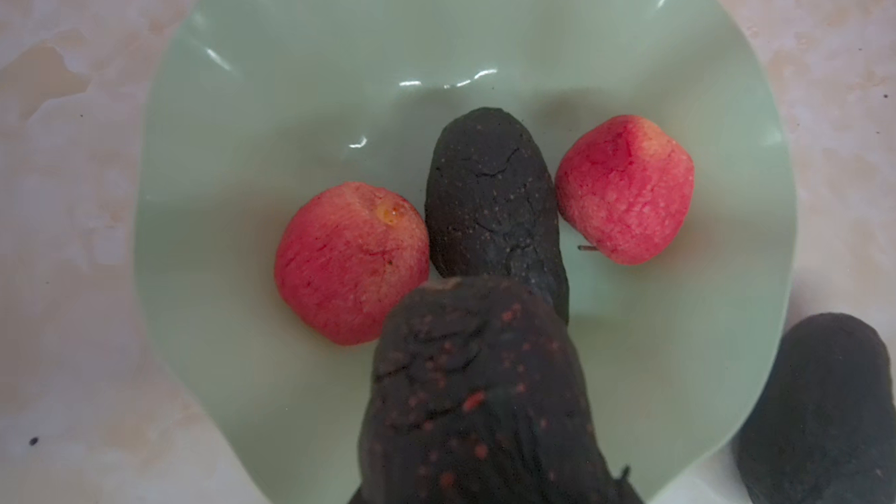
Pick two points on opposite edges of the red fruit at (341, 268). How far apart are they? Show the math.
Actual size ~ 5.3 cm
Edge pixels: (300, 318), (402, 198)
Size in pixels = sqrt((402 - 300)**2 + (318 - 198)**2) = 157 px
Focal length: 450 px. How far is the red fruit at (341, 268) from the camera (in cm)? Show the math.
Depth = focal length * actual size / size in pixels = 450 * 5.3 / 157 = 15.2 cm
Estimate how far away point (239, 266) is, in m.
0.159
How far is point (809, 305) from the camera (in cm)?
22.7
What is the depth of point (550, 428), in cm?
7.4
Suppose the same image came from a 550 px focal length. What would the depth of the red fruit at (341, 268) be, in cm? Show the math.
Depth = focal length * actual size / size in pixels = 550 * 5.3 / 157 = 18.6 cm
